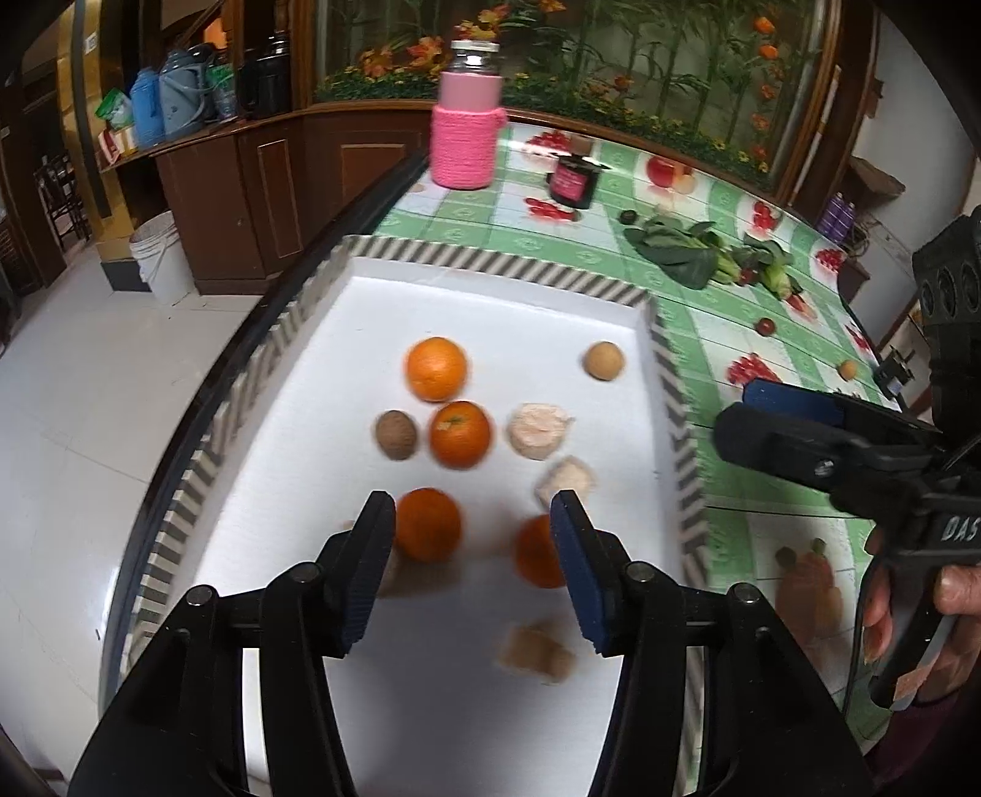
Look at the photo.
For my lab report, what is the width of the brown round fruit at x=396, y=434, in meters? 0.021 meters
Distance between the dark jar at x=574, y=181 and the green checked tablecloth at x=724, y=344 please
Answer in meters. 0.251 meters
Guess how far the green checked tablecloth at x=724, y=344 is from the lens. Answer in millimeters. 279 millimeters
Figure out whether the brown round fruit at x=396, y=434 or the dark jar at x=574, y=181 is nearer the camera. the brown round fruit
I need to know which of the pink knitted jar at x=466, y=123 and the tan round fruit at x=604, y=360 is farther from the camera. the pink knitted jar
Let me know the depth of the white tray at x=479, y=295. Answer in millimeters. 264 millimeters
